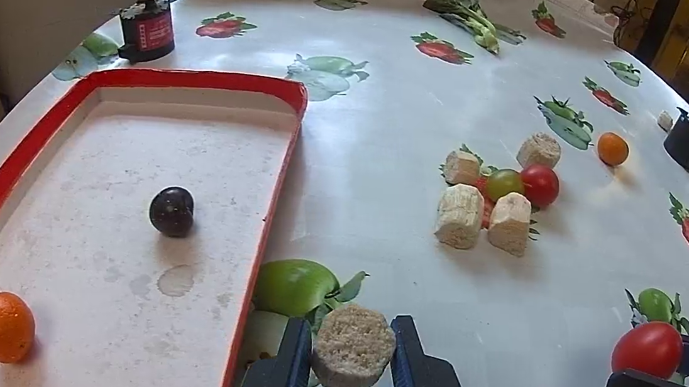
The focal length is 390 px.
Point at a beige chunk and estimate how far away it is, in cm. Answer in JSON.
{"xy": [460, 208], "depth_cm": 22.3}
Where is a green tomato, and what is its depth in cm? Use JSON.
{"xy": [501, 183], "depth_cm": 25.3}
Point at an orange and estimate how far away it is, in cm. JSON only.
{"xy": [613, 149], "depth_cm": 31.5}
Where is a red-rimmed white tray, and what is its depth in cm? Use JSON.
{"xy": [139, 313], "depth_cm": 17.6}
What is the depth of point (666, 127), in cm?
42.8
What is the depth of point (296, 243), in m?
0.220
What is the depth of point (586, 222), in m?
0.267
